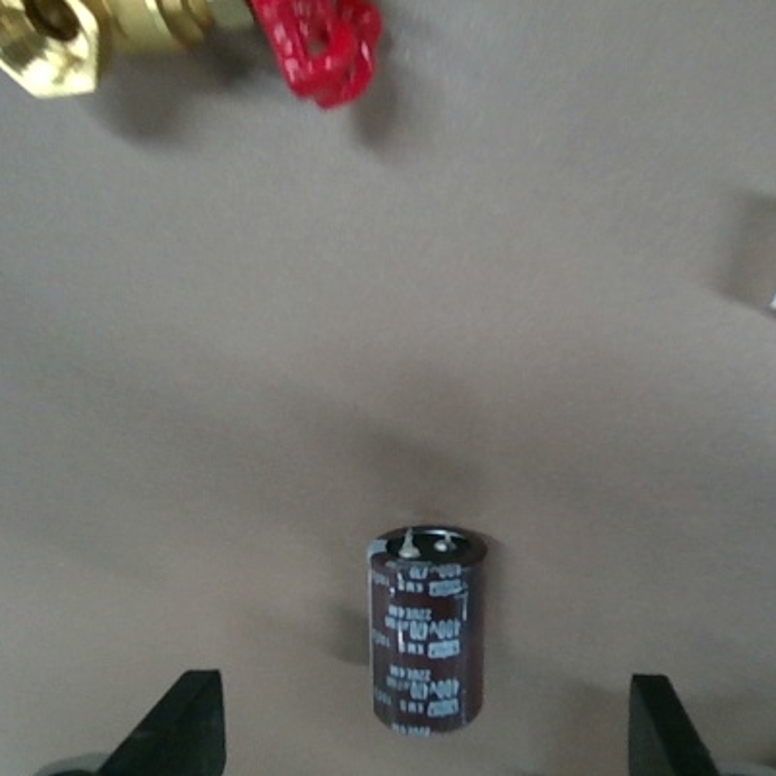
Seen from the camera, the electrolytic capacitor lies at a depth of 184 mm.
The longest visible dimension of the electrolytic capacitor is 52 mm.
The electrolytic capacitor has a width of 29 mm.
